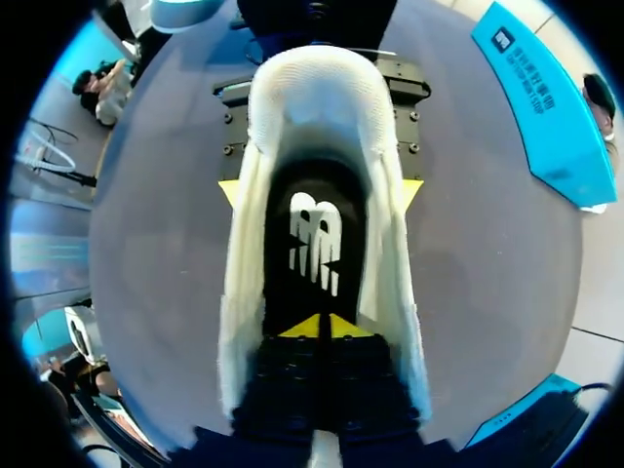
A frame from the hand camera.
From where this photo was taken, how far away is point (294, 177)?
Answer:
11.2 cm
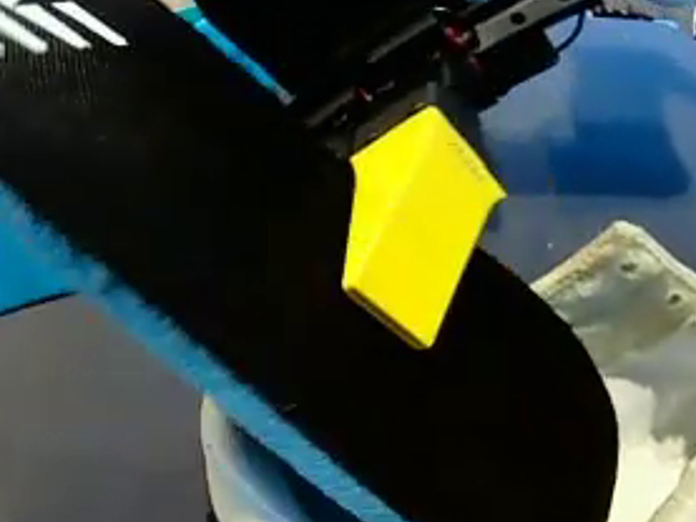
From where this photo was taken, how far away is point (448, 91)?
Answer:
11.5 cm
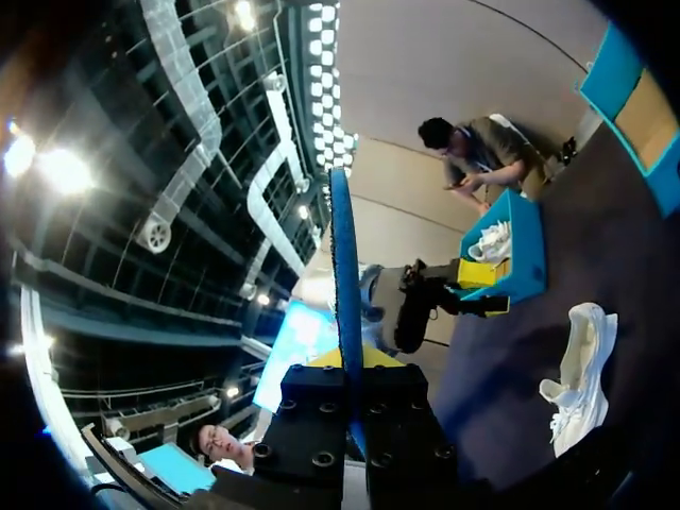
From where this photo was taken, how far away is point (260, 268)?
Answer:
600.5 cm
